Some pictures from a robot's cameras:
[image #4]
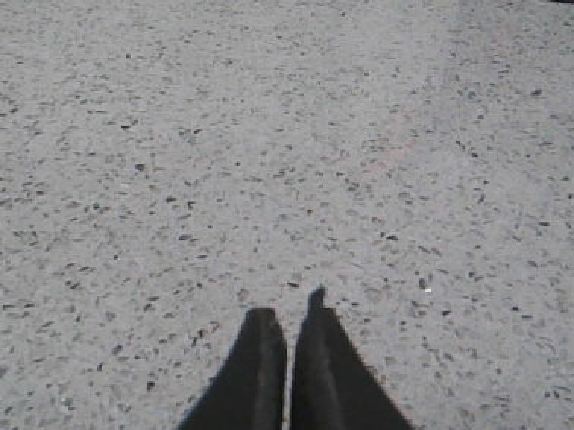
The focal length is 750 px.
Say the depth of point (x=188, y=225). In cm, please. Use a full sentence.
Point (x=188, y=225) appears at a camera distance of 20.3 cm.

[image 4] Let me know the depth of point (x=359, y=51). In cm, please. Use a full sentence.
Seen from the camera, point (x=359, y=51) lies at a depth of 28.7 cm.

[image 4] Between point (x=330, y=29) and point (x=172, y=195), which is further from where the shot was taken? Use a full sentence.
Of point (x=172, y=195) and point (x=330, y=29), the more remote from the camera is point (x=330, y=29).

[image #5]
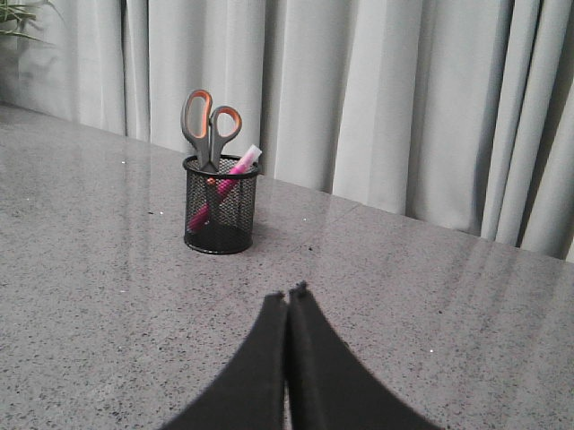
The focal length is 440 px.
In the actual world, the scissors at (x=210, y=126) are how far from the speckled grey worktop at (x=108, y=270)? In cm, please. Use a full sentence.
Taking depth into account, the scissors at (x=210, y=126) and the speckled grey worktop at (x=108, y=270) are 21.0 cm apart.

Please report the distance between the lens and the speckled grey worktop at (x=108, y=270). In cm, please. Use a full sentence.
From where the picture was taken, the speckled grey worktop at (x=108, y=270) is about 44.5 cm away.

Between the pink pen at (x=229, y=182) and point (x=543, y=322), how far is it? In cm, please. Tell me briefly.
Straight-line distance, point (x=543, y=322) to the pink pen at (x=229, y=182): 35.4 cm.

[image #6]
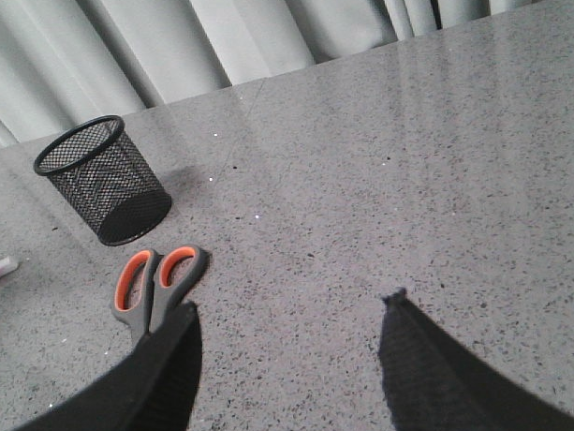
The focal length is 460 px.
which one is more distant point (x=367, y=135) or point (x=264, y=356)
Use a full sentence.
Seen from the camera, of point (x=367, y=135) and point (x=264, y=356) the further one is point (x=367, y=135).

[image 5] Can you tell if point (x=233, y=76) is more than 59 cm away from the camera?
yep

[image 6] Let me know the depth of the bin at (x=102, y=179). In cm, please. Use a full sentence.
The bin at (x=102, y=179) sits 42.1 cm from the camera.

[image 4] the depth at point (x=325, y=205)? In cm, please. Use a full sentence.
The estimated depth of point (x=325, y=205) from the camera is 21.2 cm.

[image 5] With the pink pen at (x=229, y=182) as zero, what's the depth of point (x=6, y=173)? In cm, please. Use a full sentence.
The depth of point (x=6, y=173) exceeds that of the pink pen at (x=229, y=182) by 18.6 cm.

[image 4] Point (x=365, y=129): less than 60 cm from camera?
yep

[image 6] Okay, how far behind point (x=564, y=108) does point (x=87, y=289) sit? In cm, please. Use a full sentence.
The depth gap between point (x=564, y=108) and the farther point (x=87, y=289) is 5.6 cm.

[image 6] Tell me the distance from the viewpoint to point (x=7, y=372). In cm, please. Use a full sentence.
The camera sees point (x=7, y=372) at a depth of 37.3 cm.

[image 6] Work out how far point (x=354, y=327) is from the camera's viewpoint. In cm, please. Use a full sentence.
In camera coordinates, point (x=354, y=327) has a depth of 28.3 cm.

